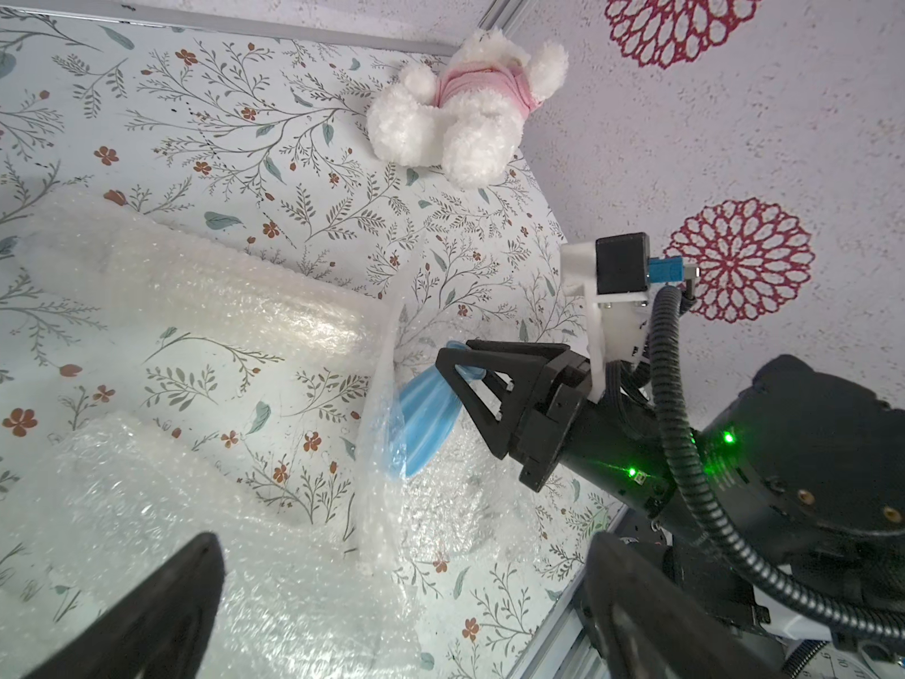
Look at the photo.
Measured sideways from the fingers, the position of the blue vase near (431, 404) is 0.7 inches to the right.
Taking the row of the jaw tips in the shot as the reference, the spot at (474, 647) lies below it.
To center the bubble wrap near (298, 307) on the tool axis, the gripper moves 3.5 inches to the left and 1.1 inches down.
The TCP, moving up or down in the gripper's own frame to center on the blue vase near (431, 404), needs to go 3.7 inches down.
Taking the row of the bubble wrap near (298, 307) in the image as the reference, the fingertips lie below it.
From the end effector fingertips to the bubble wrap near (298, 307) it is 9.2 inches.
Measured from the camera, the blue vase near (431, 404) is 11.9 inches away.
